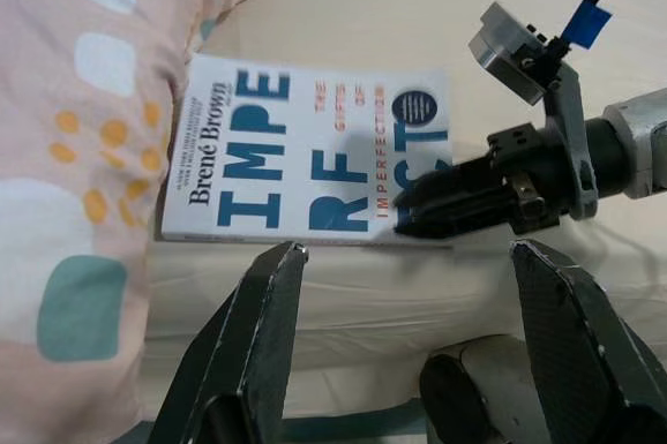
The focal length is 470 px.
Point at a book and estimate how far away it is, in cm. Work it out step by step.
Location: (289, 151)
Edge pixels: (175, 146), (447, 164)
Apparent size = √((447 − 175)² + (164 − 146)²) = 273 px
Real size ≈ 18.8 cm
Depth = focal length × real size / apparent size = 470 × 18.8 / 273 = 32.4 cm
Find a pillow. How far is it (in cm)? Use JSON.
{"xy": [106, 10], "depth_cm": 27.2}
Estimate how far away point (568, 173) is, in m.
0.266
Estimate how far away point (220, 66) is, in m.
0.336
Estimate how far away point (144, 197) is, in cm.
26.0
